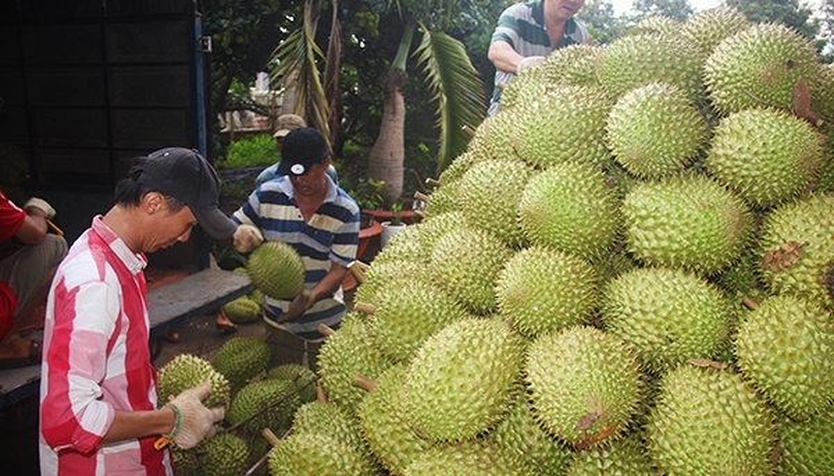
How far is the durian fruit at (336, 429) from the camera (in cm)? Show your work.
Edges: (293, 421), (376, 460)
Actual size ≈ 32.0 cm
Size in pixels = √((376 - 293)² + (460 - 421)²) = 92 px
Focal length ≈ 570 px
Depth = focal length × actual size / size in pixels = 570 × 32.0 / 92 = 198.3 cm
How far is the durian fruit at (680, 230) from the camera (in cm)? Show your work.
Edges: (623, 224), (754, 224)
Actual size ≈ 36.0 cm
Size in pixels = 754 - 623 = 131 px
Depth = focal length × actual size / size in pixels = 570 × 36.0 / 131 = 156.6 cm
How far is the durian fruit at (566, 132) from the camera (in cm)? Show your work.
Edges: (512, 127), (605, 127)
Actual size ≈ 30.2 cm
Size in pixels = 605 - 512 = 93 px
Depth = focal length × actual size / size in pixels = 570 × 30.2 / 93 = 185.1 cm
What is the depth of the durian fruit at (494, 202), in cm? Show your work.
Edges: (509, 160), (509, 245)
Actual size ≈ 28.8 cm
Size in pixels = 245 - 160 = 85 px
Depth = focal length × actual size / size in pixels = 570 × 28.8 / 85 = 193.1 cm
